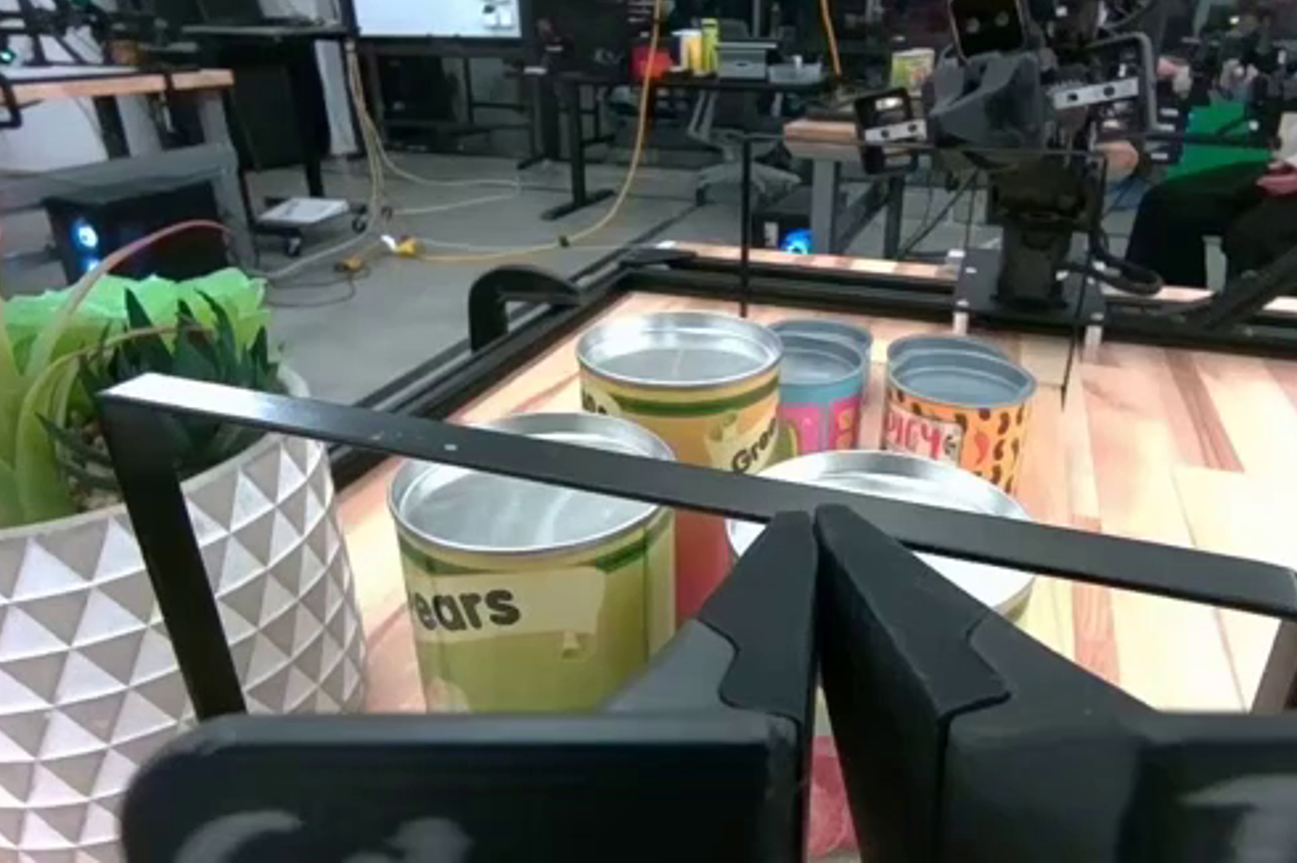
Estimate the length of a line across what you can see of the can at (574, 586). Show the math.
Physical size ≈ 6.0 cm
Edge pixels: (408, 586), (673, 586)
Size in the image = 673 - 408 = 265 px
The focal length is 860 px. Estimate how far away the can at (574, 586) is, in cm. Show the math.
Depth = focal length * physical size / size in the image = 860 * 6.0 / 265 = 19.5 cm
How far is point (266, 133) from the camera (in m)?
3.784
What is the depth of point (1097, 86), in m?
0.500
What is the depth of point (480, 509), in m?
0.202
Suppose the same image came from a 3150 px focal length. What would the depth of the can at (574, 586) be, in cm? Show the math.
Depth = focal length * physical size / size in the image = 3150 * 6.0 / 265 = 71.3 cm
